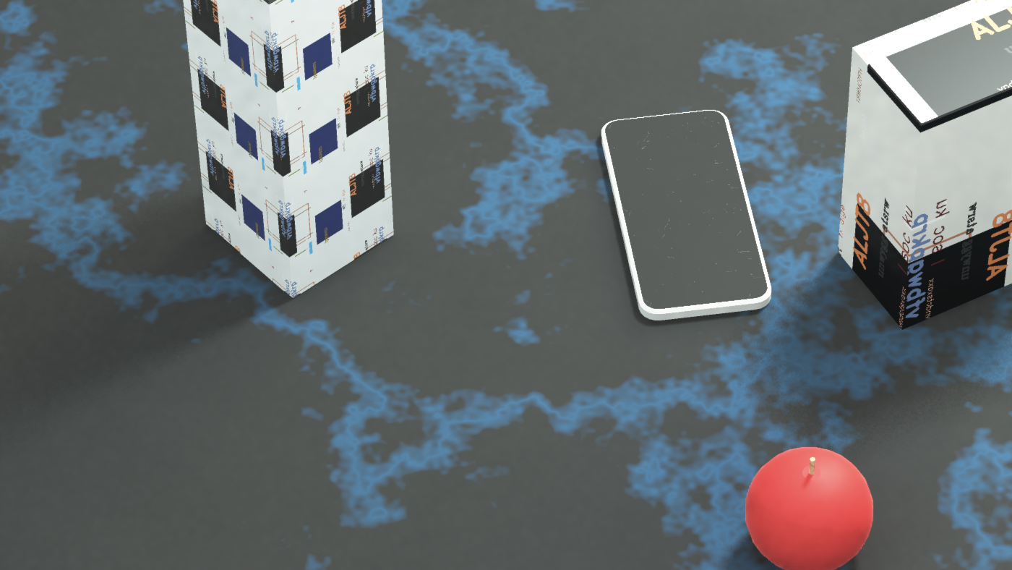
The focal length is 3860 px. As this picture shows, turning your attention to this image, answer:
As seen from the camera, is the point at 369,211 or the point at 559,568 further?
the point at 369,211

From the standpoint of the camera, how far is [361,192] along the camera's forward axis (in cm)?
202.4

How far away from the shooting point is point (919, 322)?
2018 millimetres

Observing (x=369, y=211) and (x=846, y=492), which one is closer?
(x=846, y=492)

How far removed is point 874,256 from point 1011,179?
0.09m

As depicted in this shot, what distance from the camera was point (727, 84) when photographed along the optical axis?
7.028 feet

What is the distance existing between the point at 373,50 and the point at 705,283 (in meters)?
0.22

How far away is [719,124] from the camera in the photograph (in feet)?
6.92

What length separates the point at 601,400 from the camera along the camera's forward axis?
198.6 cm

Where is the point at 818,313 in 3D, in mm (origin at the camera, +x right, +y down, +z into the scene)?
(164, 15, 2025)

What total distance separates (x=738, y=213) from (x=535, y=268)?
0.11m

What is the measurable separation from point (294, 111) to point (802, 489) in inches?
12.62

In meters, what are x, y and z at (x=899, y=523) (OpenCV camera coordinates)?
(0.197, 0.119, 1.928)

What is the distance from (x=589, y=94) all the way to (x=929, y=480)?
32.7 centimetres

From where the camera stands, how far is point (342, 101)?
6.454ft

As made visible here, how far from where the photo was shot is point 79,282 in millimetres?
2047

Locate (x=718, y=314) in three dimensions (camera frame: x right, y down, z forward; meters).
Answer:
(0.111, 0.015, 2.025)

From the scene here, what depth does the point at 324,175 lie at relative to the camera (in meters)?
1.99

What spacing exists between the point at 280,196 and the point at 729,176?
0.843ft

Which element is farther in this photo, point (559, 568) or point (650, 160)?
point (650, 160)

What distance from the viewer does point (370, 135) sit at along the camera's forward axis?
2001 millimetres
